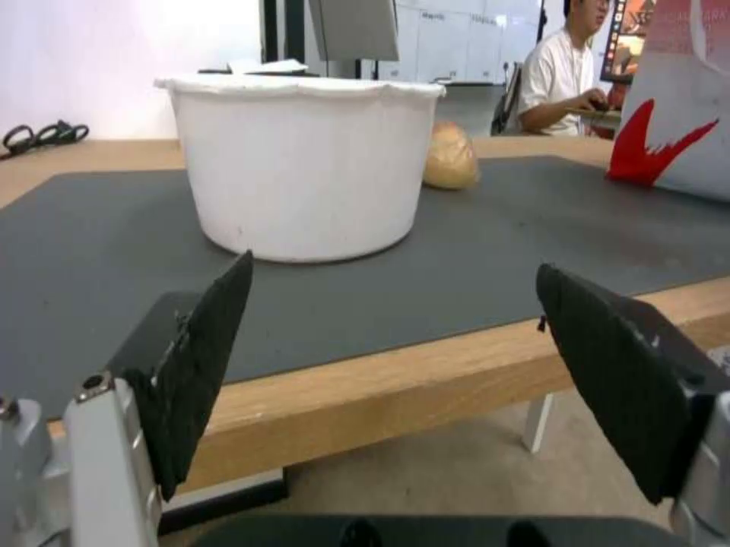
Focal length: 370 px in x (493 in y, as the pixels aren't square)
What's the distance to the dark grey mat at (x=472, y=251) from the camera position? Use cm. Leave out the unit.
31
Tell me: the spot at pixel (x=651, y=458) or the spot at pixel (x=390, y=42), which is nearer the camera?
spot at pixel (x=651, y=458)
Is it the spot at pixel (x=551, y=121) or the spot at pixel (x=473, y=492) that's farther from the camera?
spot at pixel (x=551, y=121)
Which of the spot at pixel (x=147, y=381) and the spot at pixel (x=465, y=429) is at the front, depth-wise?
spot at pixel (x=147, y=381)
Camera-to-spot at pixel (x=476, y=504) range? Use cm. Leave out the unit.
107
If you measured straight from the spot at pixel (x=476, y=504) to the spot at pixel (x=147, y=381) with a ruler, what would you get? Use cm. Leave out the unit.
116
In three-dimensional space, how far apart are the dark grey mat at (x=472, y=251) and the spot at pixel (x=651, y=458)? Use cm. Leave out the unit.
23
